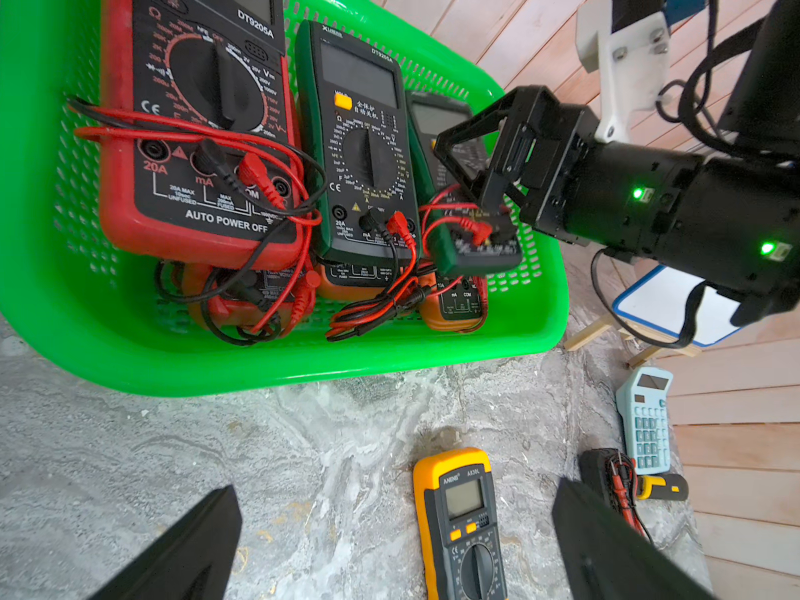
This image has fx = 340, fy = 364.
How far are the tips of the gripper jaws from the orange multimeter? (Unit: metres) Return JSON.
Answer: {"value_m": 0.212}
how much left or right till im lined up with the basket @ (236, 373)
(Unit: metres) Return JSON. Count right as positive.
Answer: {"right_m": -0.070}
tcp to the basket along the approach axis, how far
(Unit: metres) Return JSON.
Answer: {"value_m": 0.057}
